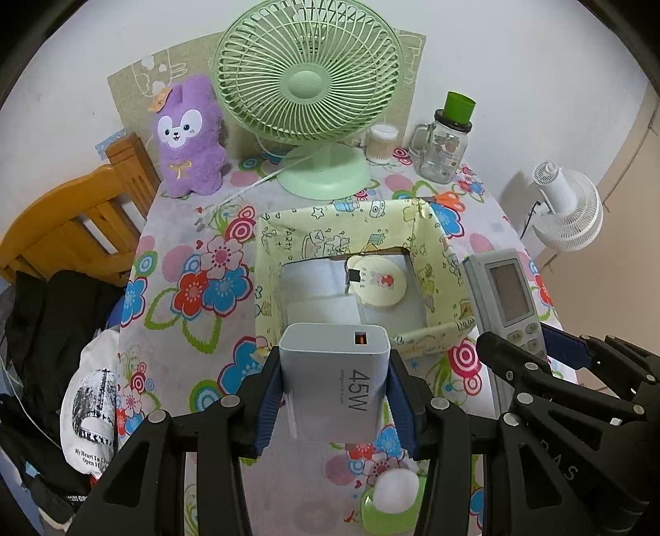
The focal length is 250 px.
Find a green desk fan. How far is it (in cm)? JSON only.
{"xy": [309, 86], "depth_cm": 19.7}
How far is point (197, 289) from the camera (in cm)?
31.5
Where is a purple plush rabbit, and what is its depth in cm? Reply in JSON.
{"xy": [190, 139], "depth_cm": 31.5}
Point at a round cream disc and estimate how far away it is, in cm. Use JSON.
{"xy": [378, 283], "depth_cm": 30.8}
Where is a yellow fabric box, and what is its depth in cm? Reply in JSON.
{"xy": [288, 239], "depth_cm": 28.5}
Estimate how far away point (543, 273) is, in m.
1.072
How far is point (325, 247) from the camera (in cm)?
30.1
